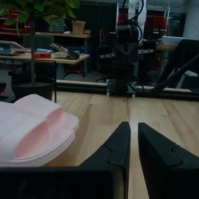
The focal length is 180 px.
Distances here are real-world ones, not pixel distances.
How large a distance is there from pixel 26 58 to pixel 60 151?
6.663 feet

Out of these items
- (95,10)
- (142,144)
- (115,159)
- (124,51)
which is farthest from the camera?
(95,10)

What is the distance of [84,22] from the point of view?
497.9 cm

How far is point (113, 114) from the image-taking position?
1.941 feet

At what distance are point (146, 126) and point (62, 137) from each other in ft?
0.694

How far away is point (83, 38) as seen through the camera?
4890 millimetres

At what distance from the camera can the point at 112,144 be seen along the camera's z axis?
7.5cm

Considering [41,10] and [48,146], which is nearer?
[48,146]

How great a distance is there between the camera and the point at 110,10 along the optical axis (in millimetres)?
4779

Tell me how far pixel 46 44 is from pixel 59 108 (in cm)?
284.1

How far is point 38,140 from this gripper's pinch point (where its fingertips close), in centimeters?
21.5

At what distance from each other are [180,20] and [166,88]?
4.491 meters

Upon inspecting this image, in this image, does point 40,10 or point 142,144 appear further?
point 40,10

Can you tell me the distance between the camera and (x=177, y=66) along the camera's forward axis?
2181 mm

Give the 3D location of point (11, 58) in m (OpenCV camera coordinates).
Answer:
(-0.960, -0.445, 2.067)

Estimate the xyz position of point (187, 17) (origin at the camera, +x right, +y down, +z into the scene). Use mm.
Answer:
(2253, -2101, 4365)

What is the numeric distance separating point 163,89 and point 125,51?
1.159ft

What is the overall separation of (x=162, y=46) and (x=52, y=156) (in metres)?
2.579

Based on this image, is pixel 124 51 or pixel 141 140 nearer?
pixel 141 140

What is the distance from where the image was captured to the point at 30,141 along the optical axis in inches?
10.73

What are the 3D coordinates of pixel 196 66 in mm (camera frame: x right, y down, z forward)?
(400, -138, 700)

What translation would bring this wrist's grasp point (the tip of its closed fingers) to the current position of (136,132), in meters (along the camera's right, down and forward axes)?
(0.080, 0.070, 0.377)

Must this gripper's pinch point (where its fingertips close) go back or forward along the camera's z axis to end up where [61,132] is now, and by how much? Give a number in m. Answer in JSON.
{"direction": "forward", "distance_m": 0.197}

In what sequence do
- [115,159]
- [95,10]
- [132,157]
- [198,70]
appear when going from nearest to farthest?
[115,159] < [132,157] < [198,70] < [95,10]

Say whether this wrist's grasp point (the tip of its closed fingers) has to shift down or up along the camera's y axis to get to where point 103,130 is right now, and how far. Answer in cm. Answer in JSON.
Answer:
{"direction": "down", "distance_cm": 6.4}

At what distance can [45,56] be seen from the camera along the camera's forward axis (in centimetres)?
218.9

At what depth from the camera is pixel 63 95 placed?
74.9 cm
